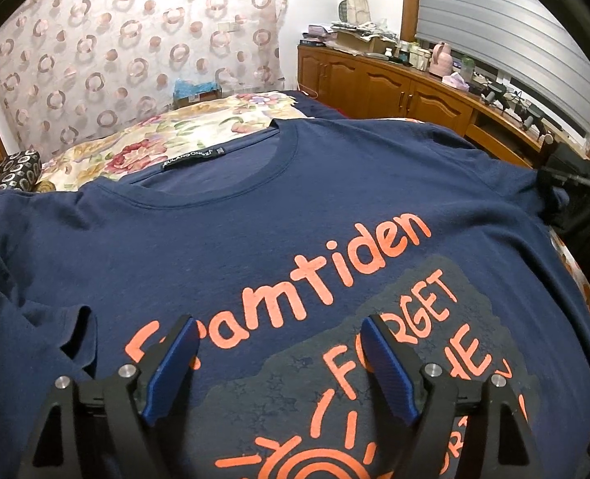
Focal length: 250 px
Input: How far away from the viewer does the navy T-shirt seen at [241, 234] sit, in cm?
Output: 15.3
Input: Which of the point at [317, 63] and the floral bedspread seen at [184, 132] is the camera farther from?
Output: point at [317, 63]
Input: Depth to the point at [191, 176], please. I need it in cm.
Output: 19.4
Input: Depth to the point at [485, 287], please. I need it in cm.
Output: 13.5
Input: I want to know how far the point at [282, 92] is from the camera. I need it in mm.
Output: 1230
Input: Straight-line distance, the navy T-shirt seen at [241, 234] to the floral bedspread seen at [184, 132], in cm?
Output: 94.2
